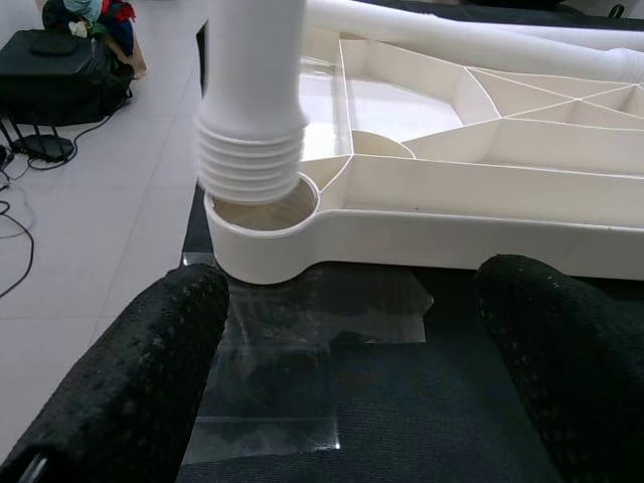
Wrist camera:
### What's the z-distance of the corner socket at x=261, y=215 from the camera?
Maybe 20.4 cm.

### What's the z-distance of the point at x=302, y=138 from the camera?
Maybe 17.7 cm.

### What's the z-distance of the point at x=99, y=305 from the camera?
Maybe 97.7 cm.

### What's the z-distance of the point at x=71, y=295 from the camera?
Maybe 98.9 cm.

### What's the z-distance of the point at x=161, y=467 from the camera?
Maybe 6.5 cm.

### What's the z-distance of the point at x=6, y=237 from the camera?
Maybe 110.3 cm.

